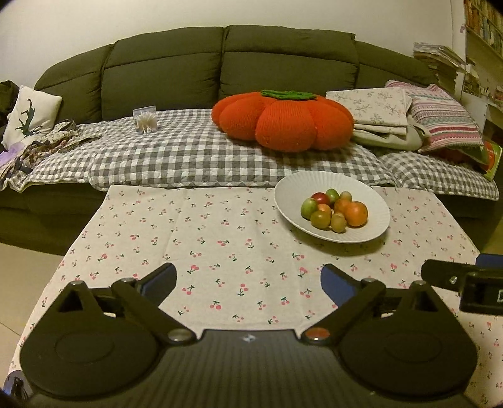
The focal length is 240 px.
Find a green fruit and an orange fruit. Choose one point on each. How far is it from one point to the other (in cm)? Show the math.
Green fruit: pixel (310, 206), depth ≈ 36.7 cm
Orange fruit: pixel (355, 213), depth ≈ 35.2 cm
Gap in the image plane ≈ 7.5 cm
Depth gap = 36.7 − 35.2 = 1.5 cm
Total distance = √(gap in the image plane² + depth gap²) = √(7.5² + 1.5²) = 7.6 cm
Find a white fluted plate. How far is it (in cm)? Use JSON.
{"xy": [297, 186], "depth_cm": 44.6}
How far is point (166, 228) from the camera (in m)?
0.381
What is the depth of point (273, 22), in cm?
86.9
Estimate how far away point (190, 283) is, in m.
0.294
